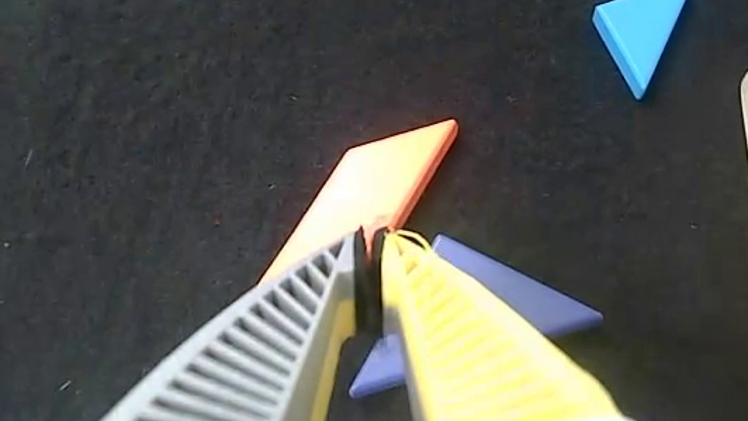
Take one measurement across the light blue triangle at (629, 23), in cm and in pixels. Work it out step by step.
Real span ≈ 2.5 cm
Edge pixels: (594, 7), (668, 40)
Apparent span = √((668 − 594)² + (40 − 7)²) = 81 px
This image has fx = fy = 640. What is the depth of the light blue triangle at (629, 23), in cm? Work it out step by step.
Distance from the camera = focal length × real span ÷ apparent span = 640 × 2.5 ÷ 81 = 19.8 cm
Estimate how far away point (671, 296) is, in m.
0.169
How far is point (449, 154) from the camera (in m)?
0.197
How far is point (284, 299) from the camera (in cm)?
11.3
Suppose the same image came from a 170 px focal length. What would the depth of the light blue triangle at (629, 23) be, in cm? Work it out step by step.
Distance from the camera = focal length × real span ÷ apparent span = 170 × 2.5 ÷ 81 = 5.2 cm
